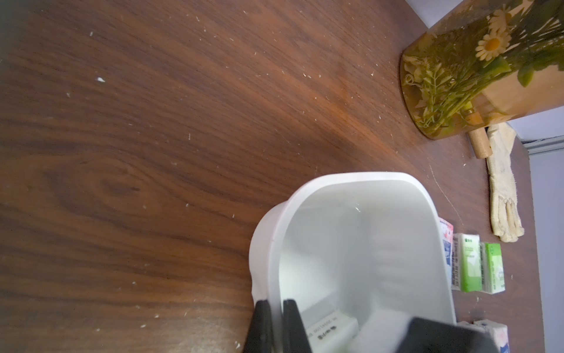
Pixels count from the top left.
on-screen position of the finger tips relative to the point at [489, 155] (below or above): Below.
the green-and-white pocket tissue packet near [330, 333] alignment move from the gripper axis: Right 41 millimeters, down 89 millimeters.
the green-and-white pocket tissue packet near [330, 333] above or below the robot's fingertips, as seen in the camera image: Below.
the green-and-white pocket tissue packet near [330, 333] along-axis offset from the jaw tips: 38 millimeters.
